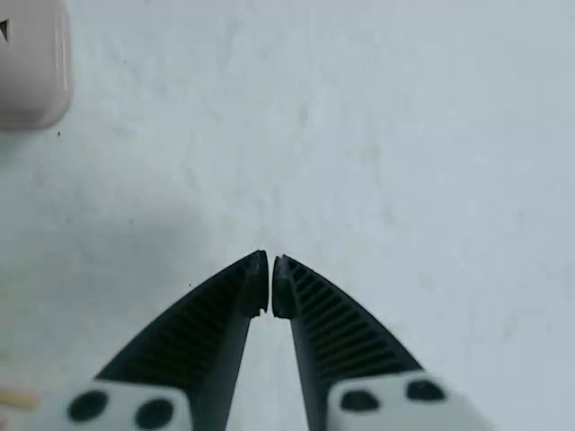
Would you say the basket near 31,63 sits under 30 centimetres away from the camera? Reply YES or NO.

YES

Please estimate how far the point at 337,226 lies from the basket near 31,63. Use centimeters.

about 16.3 centimetres

the camera and the point at 104,309 less than 10 centimetres apart? Reply YES or NO.

NO

